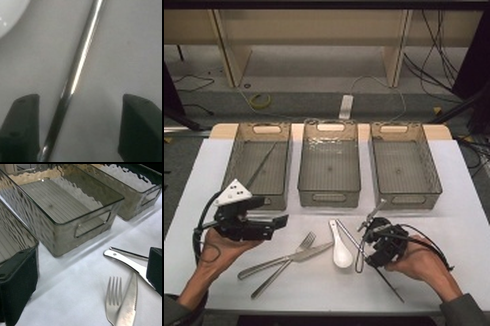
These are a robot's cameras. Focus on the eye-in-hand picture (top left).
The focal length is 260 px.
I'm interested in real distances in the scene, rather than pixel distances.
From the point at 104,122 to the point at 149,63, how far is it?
0.112 ft

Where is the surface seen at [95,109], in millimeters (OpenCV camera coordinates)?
(7, 13, 121)

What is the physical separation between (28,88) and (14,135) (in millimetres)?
52

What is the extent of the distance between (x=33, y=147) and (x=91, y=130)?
4.8 cm

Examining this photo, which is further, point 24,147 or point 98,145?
point 98,145

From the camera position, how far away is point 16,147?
0.065 meters

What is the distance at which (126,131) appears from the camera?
0.089 metres

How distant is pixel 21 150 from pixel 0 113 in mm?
57

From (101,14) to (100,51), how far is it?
0.017 meters

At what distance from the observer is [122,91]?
0.401 ft

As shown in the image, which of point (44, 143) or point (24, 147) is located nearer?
point (24, 147)

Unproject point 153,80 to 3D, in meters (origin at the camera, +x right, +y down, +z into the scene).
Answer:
(0.033, 0.000, 0.123)

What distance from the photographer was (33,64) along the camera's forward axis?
12.0 cm

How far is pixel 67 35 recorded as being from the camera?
12.1 cm

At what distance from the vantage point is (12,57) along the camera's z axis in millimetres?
119

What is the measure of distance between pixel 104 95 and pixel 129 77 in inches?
0.56

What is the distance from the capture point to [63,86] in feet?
0.395

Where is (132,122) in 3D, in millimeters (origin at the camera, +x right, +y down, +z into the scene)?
(17, 13, 86)

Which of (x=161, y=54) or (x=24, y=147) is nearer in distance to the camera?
(x=24, y=147)

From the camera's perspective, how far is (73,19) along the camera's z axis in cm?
12.2

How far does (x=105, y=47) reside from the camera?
4.81 inches
